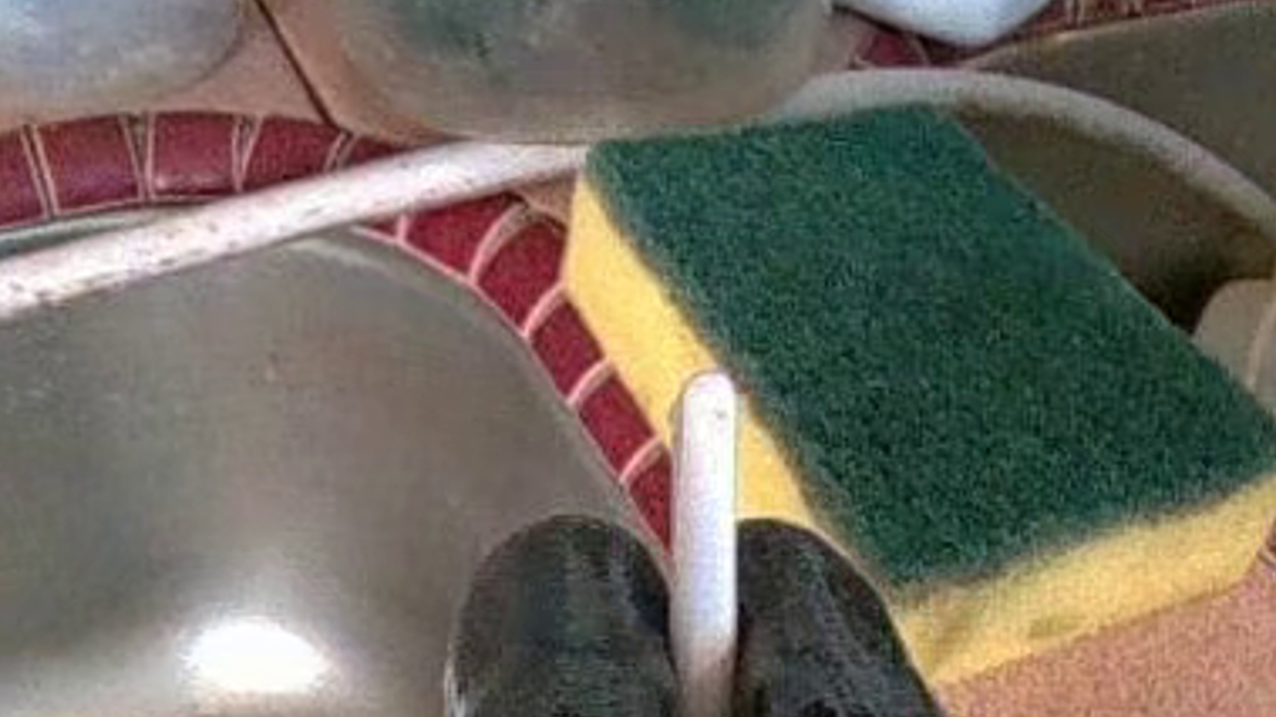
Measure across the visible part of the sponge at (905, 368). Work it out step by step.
True size ~ 10.6 cm
Opposite edges: (652, 138), (1165, 605)
Size in pixels = sqrt((1165 - 652)**2 + (605 - 138)**2) = 694 px
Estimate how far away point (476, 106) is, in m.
0.24
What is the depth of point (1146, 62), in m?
0.34
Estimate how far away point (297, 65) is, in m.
0.27
